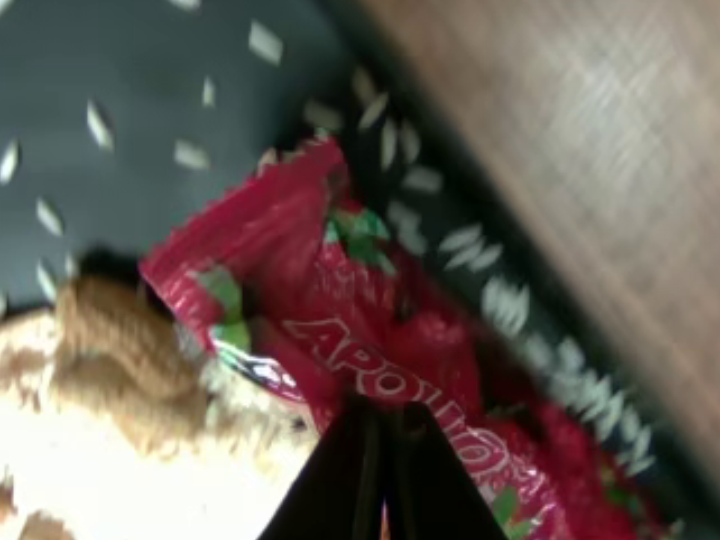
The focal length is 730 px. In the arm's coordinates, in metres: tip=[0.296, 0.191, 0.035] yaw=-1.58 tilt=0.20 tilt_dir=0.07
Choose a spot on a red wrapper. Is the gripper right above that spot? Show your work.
Red wrapper: pixel (283, 276)
Spot straight below the gripper: (383, 362)
Offset right in the image ≈ -0.016 m
Offset up in the image ≈ 0.013 m
Image right, in the arm's axes = (cos(yaw), sin(yaw)) = (cos(-1.58), sin(-1.58)) = (-0.009, -1.000)
Image up, in the arm's axes = (-sin(yaw), cos(yaw)) = (1.000, -0.009)
Move = offset right * image right + offset up * image up = -0.016 * (-0.009, -1.000) + 0.013 * (1.000, -0.009) = (0.013, 0.016) m
New position = tip + move = (0.296, 0.191) + (0.013, 0.016) = (0.309, 0.207) m
Distance to move = sqrt(0.013^2 + 0.016^2) = 0.021 m
Lined up (within 0.02 m)? 0.021 >= 0.02, so no
